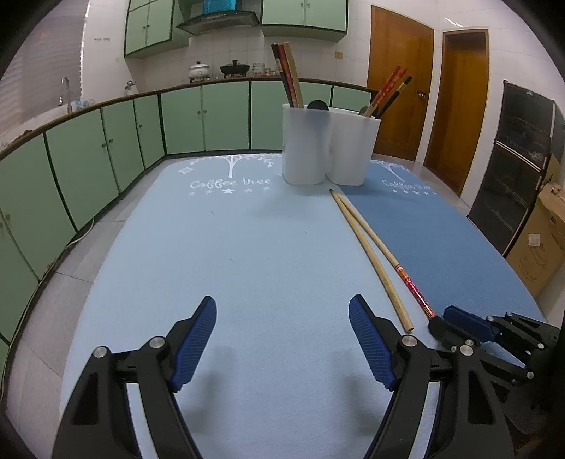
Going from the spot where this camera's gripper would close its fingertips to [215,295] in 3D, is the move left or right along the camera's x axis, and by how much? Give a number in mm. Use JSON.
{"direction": "left", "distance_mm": 55}

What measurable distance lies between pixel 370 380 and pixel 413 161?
3157mm

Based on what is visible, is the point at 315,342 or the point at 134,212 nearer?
the point at 315,342

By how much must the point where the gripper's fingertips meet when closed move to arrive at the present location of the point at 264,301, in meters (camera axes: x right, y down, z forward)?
(-0.014, 0.015, 0.038)

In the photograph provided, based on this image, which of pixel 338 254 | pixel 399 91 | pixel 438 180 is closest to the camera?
pixel 338 254

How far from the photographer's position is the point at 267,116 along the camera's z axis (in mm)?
1764

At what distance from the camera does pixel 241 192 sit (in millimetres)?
307

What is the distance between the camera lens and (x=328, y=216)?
10.54 inches

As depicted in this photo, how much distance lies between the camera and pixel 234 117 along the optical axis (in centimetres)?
176.1

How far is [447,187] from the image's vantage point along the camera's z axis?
188.2 cm

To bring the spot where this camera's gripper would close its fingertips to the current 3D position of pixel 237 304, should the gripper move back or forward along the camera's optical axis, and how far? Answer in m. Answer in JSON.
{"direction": "forward", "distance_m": 0.034}

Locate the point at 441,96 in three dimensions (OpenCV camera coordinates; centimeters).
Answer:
(198.2, -179.3, 169.6)

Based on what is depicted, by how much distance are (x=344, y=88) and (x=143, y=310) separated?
2103 millimetres

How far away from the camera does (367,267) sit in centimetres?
20.2

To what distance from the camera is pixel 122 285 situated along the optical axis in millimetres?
165

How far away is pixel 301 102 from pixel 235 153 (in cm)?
195.1

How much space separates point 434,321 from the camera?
0.461 feet

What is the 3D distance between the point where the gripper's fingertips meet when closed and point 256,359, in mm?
49

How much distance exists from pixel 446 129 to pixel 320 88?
70.34 inches

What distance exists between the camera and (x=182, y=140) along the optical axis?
187.8cm

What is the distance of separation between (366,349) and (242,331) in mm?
92

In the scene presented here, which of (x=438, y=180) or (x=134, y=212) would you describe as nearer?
(x=134, y=212)

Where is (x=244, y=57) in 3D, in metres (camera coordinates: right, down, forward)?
(-0.427, -2.022, 1.735)

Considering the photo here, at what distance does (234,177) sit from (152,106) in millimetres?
2016

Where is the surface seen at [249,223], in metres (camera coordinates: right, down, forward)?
(-0.039, -0.020, 0.249)

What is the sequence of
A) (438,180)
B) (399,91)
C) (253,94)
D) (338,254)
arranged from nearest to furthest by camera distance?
1. (338,254)
2. (399,91)
3. (253,94)
4. (438,180)

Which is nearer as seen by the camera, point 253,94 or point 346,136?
point 346,136
